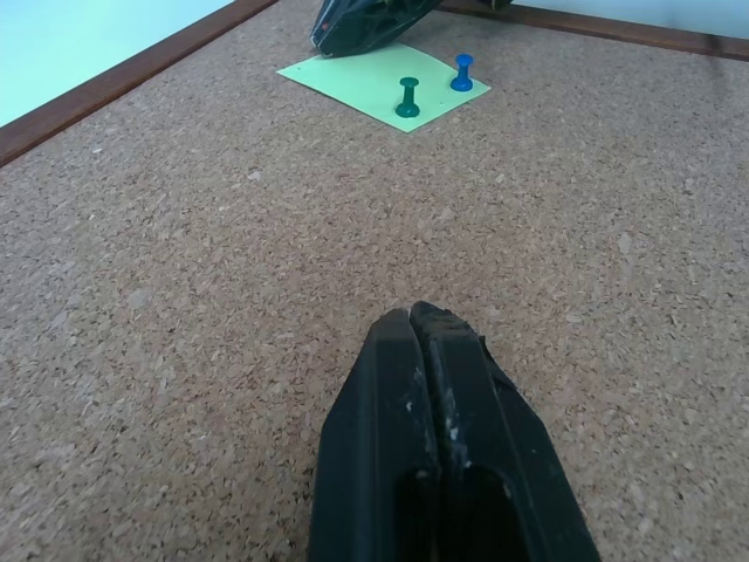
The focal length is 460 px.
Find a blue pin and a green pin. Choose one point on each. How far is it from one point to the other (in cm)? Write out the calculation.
Blue pin: at (461, 82), depth ≈ 17.8 cm
Green pin: at (406, 108), depth ≈ 16.6 cm
Gap in the image plane ≈ 2.7 cm
Depth gap = 17.8 - 16.6 = 1.2 cm
Total distance = sqrt(gap in the image plane^2 + depth gap^2) = sqrt(2.7^2 + 1.2^2) = 3.0 cm
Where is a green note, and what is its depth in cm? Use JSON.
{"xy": [363, 81], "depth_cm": 18.4}
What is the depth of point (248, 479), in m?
0.09
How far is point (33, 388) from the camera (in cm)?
9.8
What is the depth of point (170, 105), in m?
0.17
